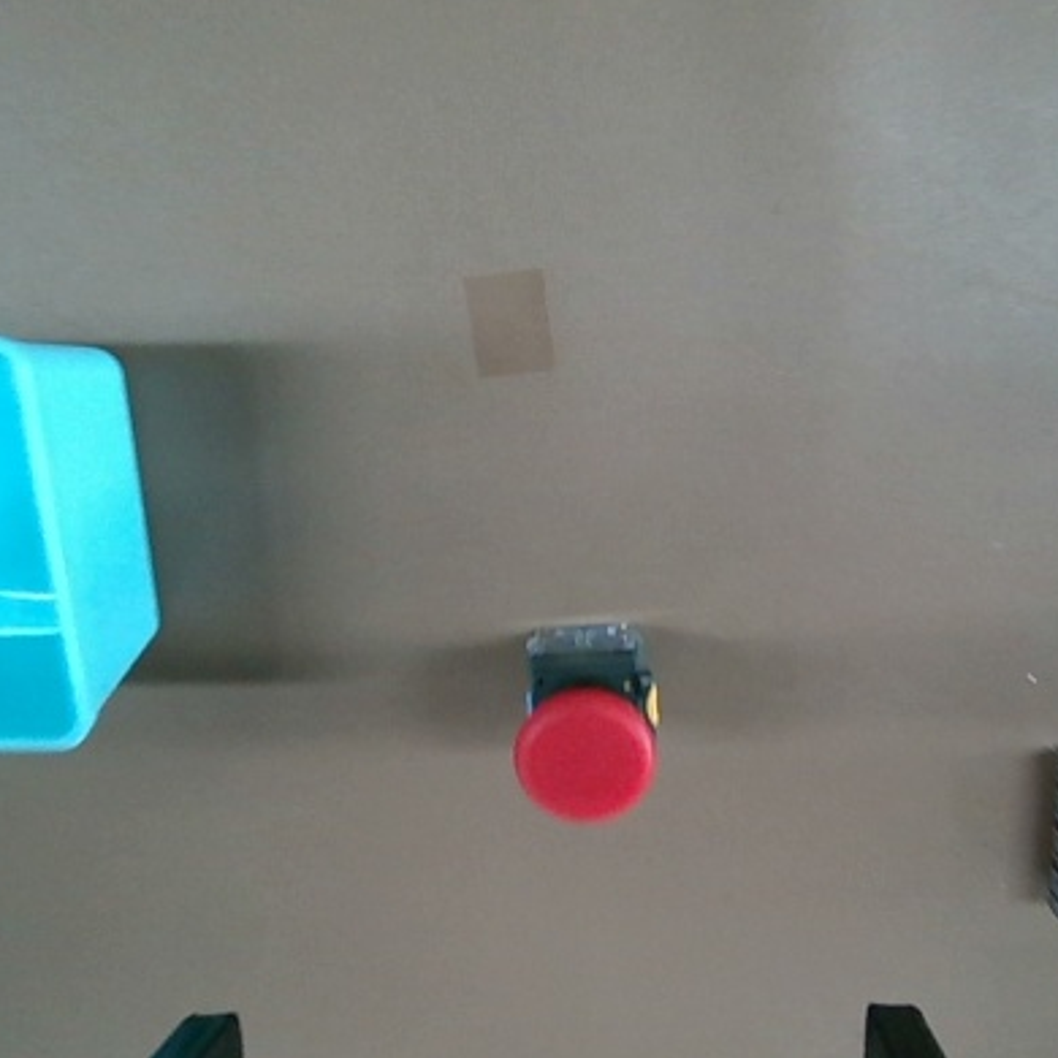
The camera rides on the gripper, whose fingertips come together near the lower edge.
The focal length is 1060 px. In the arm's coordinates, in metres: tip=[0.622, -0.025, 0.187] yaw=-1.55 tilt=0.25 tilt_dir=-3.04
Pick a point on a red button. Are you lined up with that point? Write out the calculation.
Red button: at (584, 747)
Going straight down, the gripper lands at: (578, 699)
Error right in the image ≈ 0.001 m
Error up in the image ≈ -0.014 m
Image right, in the arm's axes = (cos(yaw), sin(yaw)) = (cos(-1.55), sin(-1.55)) = (0.021, -1.000)
Image up, in the arm's axes = (-sin(yaw), cos(yaw)) = (1.000, 0.021)
Move = error right * image right + error up * image up = 0.001 * (0.021, -1.000) + (-0.014) * (1.000, 0.021) = (-0.014, -0.001) m
Goal = tip + move = (0.622, -0.025) + (-0.014, -0.001) = (0.608, -0.026) m
Length of the move = sqrt((-0.014)^2 + (-0.001)^2) = 0.014 m
Lined up (within 0.02 m)? 0.014 < 0.02, so yes
